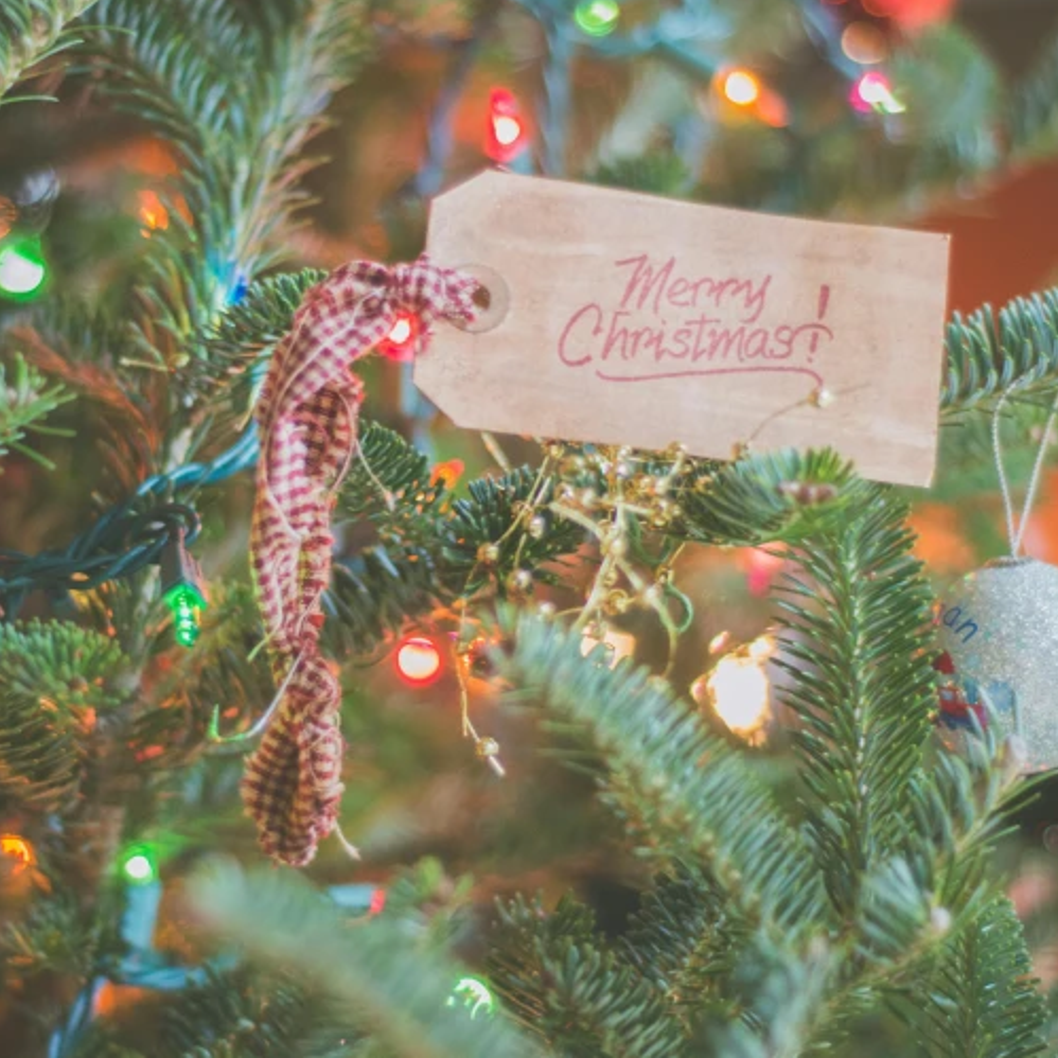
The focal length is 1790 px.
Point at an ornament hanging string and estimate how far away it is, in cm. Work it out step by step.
Position in the image: (304, 529)
Opposite edges: (270, 855), (363, 261)
Size in the image = √((363 − 270)² + (855 − 261)²) = 601 px
True size ≈ 13.9 cm
Distance = focal length × true size / size in the image = 1790 × 13.9 / 601 = 41.4 cm
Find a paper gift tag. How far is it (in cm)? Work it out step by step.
Position in the image: (690, 325)
Opposite edges: (431, 257), (940, 359)
Size in the image = √((940 − 431)² + (359 − 257)²) = 519 px
True size ≈ 12.4 cm
Distance = focal length × true size / size in the image = 1790 × 12.4 / 519 = 42.8 cm
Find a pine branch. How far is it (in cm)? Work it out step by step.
Position in the image: (859, 692)
Opposite edges: (851, 925), (868, 497)
Size in the image = √((868 − 851)² + (925 − 497)²) = 428 px
True size ≈ 9.8 cm
Distance = focal length × true size / size in the image = 1790 × 9.8 / 428 = 41.0 cm
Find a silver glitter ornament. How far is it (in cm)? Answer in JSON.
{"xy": [1031, 658], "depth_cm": 45.0}
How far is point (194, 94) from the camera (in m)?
0.513
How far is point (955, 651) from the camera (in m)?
0.457
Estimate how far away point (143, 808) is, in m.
0.493
